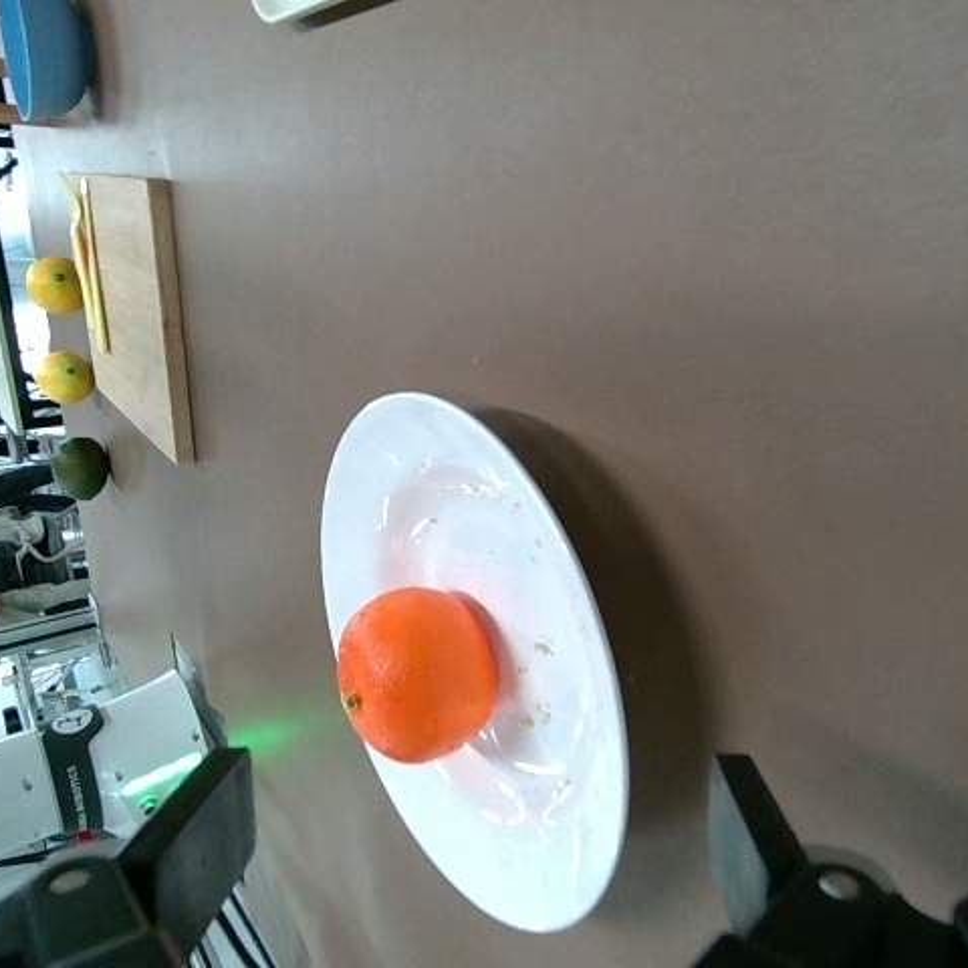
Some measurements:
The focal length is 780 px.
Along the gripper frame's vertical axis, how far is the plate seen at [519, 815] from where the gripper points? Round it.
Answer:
10 centimetres down.
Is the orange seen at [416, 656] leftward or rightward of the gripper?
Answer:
Left.
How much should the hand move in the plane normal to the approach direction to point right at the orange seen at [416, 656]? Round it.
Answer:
4 centimetres left, 3 centimetres down.
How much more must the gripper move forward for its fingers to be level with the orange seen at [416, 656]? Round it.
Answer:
15 centimetres.
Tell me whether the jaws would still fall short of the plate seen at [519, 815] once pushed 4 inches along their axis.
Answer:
Yes.
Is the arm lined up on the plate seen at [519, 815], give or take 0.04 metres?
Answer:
No.
